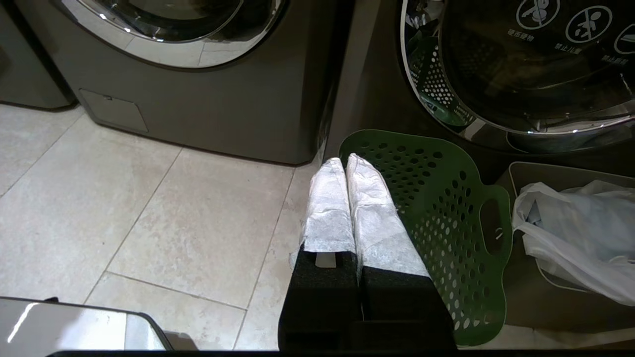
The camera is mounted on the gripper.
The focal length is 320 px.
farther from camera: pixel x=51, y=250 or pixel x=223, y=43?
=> Pixel x=51, y=250
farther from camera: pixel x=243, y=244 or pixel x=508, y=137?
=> Pixel x=243, y=244
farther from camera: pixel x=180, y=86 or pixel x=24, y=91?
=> Pixel x=24, y=91
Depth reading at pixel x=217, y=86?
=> 74 centimeters
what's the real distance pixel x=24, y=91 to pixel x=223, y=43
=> 69 centimeters
